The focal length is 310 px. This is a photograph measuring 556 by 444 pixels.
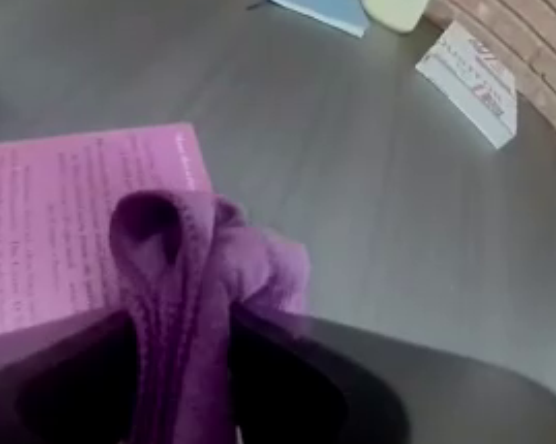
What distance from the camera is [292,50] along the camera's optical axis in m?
0.33

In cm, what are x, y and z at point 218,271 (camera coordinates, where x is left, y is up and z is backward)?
(2.0, -1.7, -10.5)

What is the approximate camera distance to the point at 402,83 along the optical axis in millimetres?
395

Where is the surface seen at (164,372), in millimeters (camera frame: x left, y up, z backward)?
(31, -46, -87)

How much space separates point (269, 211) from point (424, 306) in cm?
15.5

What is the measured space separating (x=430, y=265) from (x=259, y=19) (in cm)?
32.3

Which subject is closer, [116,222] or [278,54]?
[116,222]

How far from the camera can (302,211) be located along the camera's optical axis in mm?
248

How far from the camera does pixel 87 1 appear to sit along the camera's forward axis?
0.768ft

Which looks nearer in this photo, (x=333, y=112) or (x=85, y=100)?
(x=85, y=100)

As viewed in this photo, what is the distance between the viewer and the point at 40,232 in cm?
13.0

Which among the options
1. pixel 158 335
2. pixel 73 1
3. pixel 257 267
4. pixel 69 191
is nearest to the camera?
pixel 158 335

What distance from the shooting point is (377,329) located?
0.787 feet

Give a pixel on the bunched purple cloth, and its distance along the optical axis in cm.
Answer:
[197,246], 10.2 cm

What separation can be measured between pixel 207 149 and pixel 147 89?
0.08m

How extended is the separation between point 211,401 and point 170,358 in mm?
18

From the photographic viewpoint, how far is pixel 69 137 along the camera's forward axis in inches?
6.01

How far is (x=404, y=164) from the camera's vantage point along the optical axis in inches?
12.80
